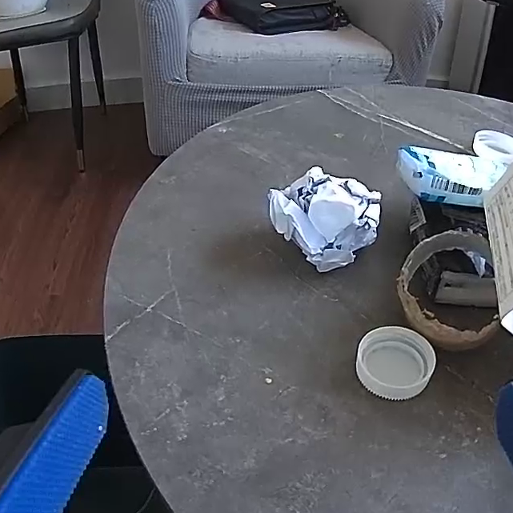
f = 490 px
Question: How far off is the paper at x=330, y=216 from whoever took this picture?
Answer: 221 mm

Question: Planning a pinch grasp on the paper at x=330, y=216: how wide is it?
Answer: 45 mm

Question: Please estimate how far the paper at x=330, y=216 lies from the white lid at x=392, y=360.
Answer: 70 mm

